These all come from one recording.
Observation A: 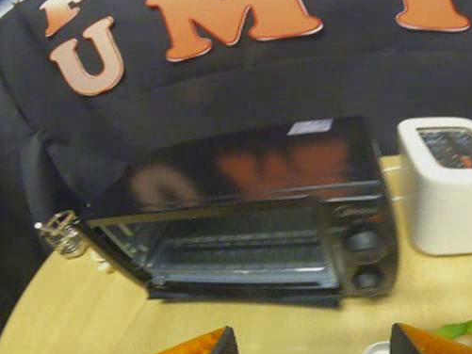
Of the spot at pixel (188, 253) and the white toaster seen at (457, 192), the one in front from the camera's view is the white toaster seen at (457, 192).
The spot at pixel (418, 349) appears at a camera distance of 0.09 m.
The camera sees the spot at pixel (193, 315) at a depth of 0.38 m.
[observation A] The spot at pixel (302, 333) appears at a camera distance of 0.30 m.
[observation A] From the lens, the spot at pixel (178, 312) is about 0.39 m away.
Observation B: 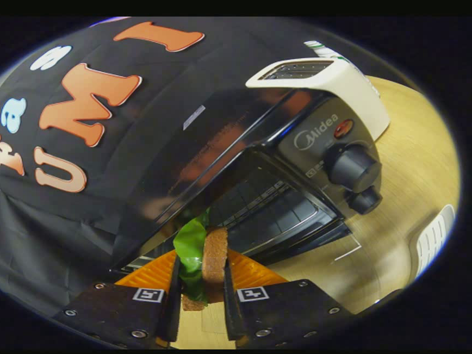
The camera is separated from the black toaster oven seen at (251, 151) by 0.09 m.
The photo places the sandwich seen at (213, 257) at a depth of 0.10 m.
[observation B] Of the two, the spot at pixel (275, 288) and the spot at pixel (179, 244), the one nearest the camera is the spot at pixel (275, 288).
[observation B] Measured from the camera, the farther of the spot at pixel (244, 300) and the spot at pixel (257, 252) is the spot at pixel (257, 252).
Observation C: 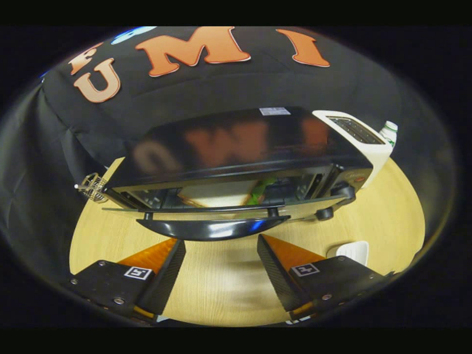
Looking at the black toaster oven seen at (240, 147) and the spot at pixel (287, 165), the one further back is the black toaster oven seen at (240, 147).
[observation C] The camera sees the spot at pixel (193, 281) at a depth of 0.23 m.
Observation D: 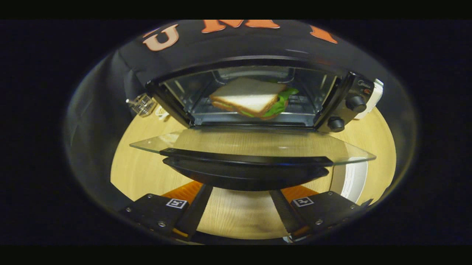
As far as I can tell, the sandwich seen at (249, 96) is 0.22 m from the camera.
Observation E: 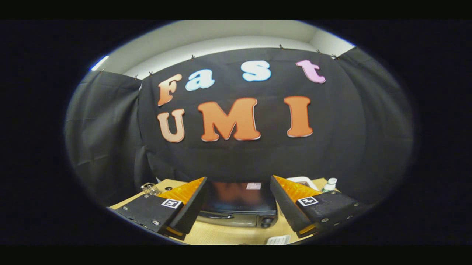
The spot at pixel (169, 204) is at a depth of 0.06 m.
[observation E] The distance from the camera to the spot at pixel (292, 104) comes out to 0.63 m.
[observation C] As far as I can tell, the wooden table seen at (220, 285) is 0.22 m from the camera.
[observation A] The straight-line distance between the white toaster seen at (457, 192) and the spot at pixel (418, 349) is 0.24 m.
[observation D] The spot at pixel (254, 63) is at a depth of 0.12 m.
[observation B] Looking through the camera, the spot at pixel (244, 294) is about 0.07 m away.
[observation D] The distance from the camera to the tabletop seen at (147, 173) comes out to 0.26 m.
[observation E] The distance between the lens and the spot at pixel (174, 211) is 0.05 m.
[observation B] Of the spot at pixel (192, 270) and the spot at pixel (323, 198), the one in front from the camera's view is the spot at pixel (192, 270).
